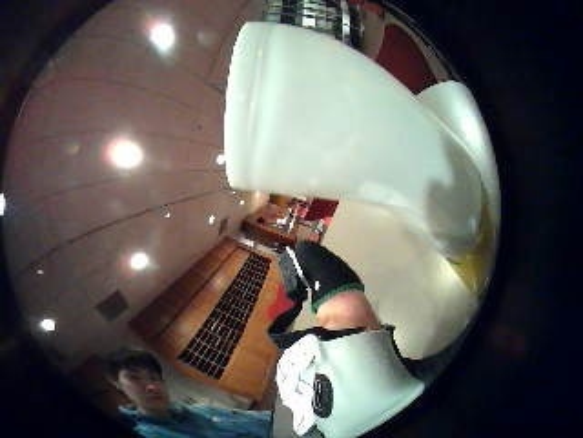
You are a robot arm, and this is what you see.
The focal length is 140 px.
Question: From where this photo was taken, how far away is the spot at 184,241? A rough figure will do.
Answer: 317cm

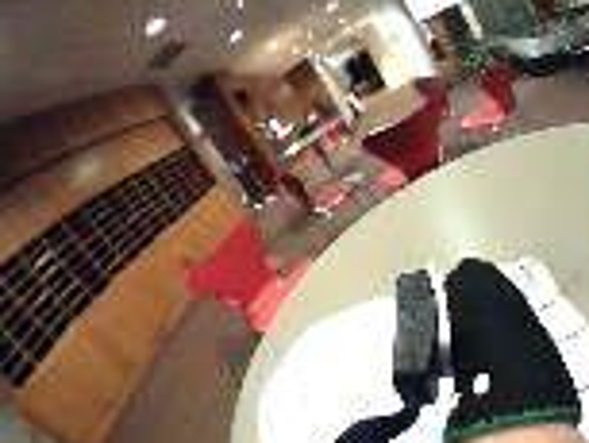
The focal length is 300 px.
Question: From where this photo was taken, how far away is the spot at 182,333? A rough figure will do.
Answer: 285cm

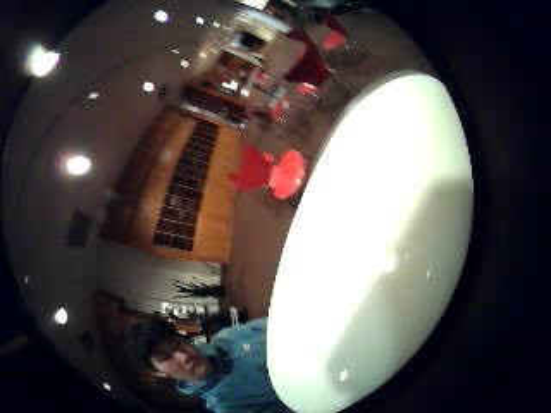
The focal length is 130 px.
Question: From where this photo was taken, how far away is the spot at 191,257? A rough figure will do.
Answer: 261cm

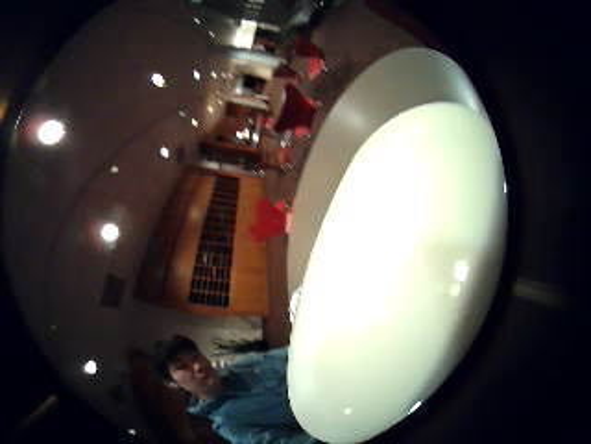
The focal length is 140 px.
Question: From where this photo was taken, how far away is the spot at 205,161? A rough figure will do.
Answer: 544cm

